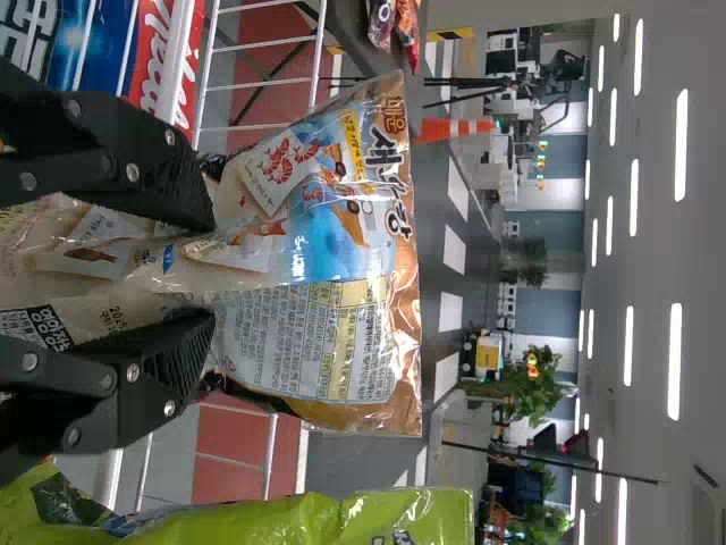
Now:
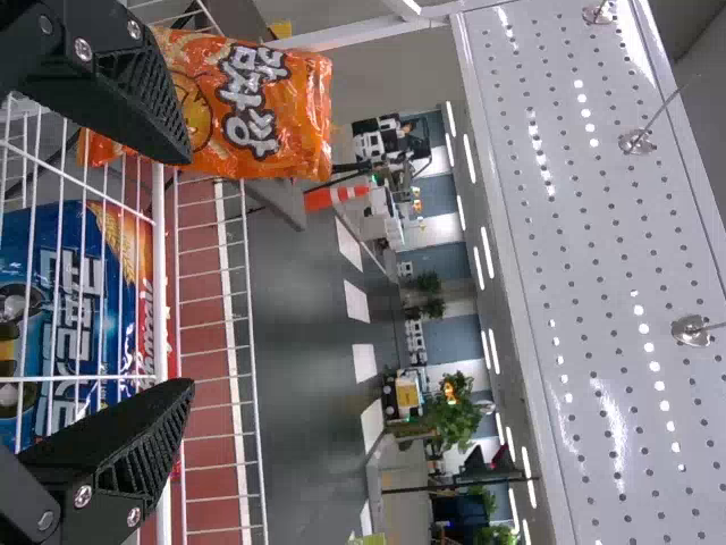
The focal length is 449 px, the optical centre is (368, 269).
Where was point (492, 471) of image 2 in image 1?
[562, 454]
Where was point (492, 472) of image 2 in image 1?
[561, 455]
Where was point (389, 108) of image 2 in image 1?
[542, 17]
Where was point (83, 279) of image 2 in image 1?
out of view
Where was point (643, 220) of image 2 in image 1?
out of view
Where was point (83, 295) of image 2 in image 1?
out of view
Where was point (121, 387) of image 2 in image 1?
hidden
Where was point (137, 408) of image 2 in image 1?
on the gripper
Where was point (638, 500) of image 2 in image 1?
out of view
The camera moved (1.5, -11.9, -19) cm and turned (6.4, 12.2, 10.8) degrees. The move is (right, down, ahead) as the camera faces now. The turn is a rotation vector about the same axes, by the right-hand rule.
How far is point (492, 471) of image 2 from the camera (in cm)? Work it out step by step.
Match in image 1: (562, 454)
Lens distortion: small
Without the rotation = (562, 454) rotated by (-6.4, -12.2, -10.8) degrees = (498, 468)
Parallax in x = 498 − 492 = 6 px, too small to triangulate
Depth ≈ 525.1 cm
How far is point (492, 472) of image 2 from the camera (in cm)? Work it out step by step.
Match in image 1: (561, 455)
Lens distortion: small
Without the rotation = (561, 455) rotated by (-6.4, -12.2, -10.8) degrees = (497, 470)
Parallax in x = 497 − 492 = 5 px, too small to triangulate
Depth ≈ 522.9 cm
